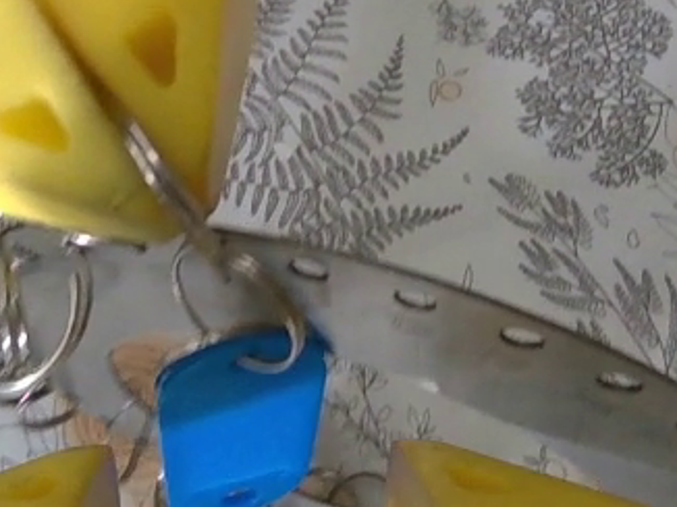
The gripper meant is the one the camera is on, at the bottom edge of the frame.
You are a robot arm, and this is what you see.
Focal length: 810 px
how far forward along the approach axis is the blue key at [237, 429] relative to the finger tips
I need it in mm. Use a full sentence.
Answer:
The approach-axis offset between the TCP and the blue key at [237, 429] is 13 millimeters.
